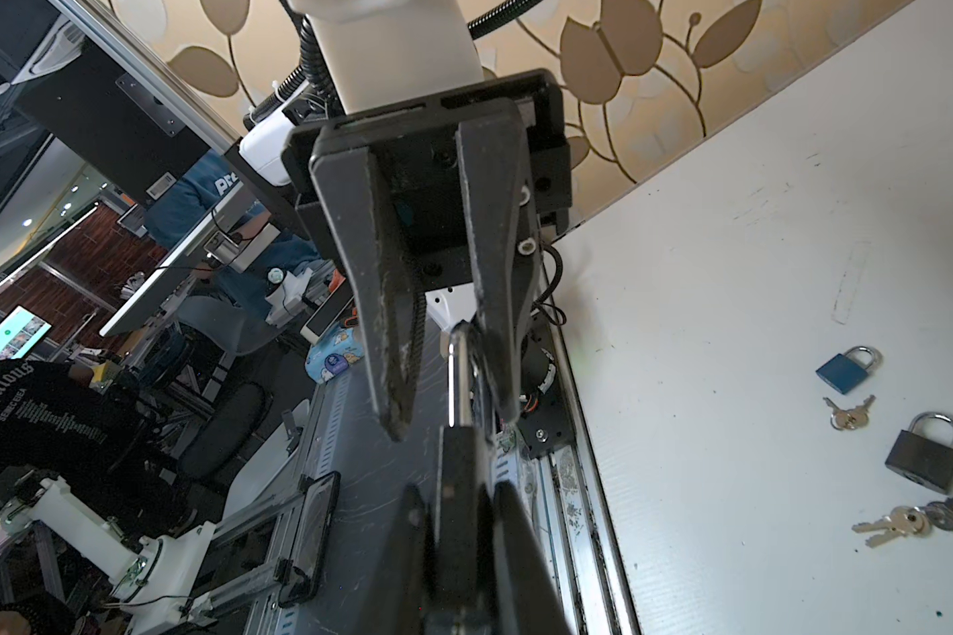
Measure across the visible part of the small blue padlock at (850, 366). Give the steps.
Actual span ≈ 4.7 cm
Edges: (828, 384), (873, 349)
Span in pixels = √((873 - 828)² + (384 - 349)²) = 57 px
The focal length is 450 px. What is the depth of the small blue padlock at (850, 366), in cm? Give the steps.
Depth = focal length × actual span / span in pixels = 450 × 4.7 / 57 = 37.1 cm
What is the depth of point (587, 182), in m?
0.797
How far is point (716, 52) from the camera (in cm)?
68.6
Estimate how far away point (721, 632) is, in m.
0.331
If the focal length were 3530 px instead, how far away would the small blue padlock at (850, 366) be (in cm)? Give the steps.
Depth = focal length × actual span / span in pixels = 3530 × 4.7 / 57 = 291.1 cm
